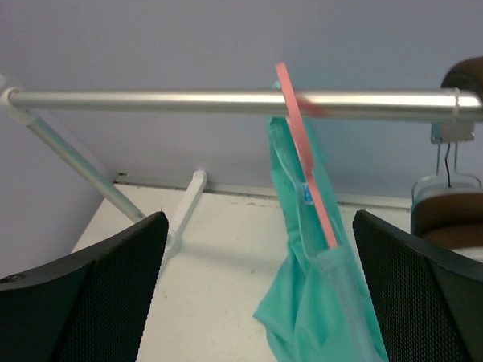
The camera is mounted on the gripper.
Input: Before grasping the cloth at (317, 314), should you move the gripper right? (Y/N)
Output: Y
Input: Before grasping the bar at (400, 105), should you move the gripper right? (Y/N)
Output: Y
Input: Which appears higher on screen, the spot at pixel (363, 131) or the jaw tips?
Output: the spot at pixel (363, 131)
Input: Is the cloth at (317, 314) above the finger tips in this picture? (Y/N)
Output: N
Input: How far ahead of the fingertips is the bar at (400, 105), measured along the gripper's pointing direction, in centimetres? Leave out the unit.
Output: 7.1
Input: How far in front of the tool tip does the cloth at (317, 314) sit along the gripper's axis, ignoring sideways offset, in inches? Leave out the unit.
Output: 2.6
